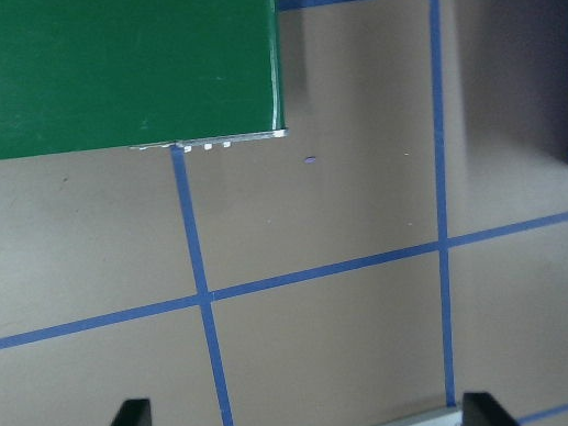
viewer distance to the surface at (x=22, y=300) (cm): 42.6
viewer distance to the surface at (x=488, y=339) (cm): 55.2
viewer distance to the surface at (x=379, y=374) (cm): 53.2
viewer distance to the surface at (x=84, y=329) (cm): 44.6
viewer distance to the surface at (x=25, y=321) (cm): 43.2
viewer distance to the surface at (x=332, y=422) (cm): 53.5
